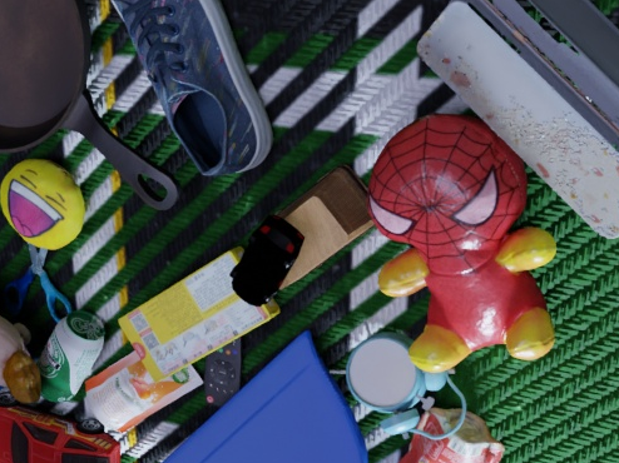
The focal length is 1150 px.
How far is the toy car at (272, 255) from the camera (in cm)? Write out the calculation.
Edges: (288, 221), (243, 300)
Physical size ≈ 7.8 cm
Size in pixels = √((288 − 243)² + (300 − 221)²) = 91 px
Distance from the camera = focal length × physical size ÷ size in pixels = 1150 × 7.8 ÷ 91 = 98.6 cm
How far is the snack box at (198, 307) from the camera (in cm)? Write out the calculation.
Edges: (152, 378), (275, 302)
Physical size ≈ 13.9 cm
Size in pixels = √((275 − 152)² + (378 − 302)²) = 145 px
Distance from the camera = focal length × physical size ÷ size in pixels = 1150 × 13.9 ÷ 145 = 110.2 cm
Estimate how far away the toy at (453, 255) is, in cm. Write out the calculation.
Edges: (450, 113), (450, 369)
Physical size ≈ 20.9 cm
Size in pixels = 369 − 113 = 256 px
Distance from the camera = focal length × physical size ÷ size in pixels = 1150 × 20.9 ÷ 256 = 93.9 cm
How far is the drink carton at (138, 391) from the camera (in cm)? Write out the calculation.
Edges: (100, 425), (193, 366)
Physical size ≈ 11.4 cm
Size in pixels = √((193 − 100)² + (425 − 366)²) = 110 px
Distance from the camera = focal length × physical size ÷ size in pixels = 1150 × 11.4 ÷ 110 = 119.2 cm
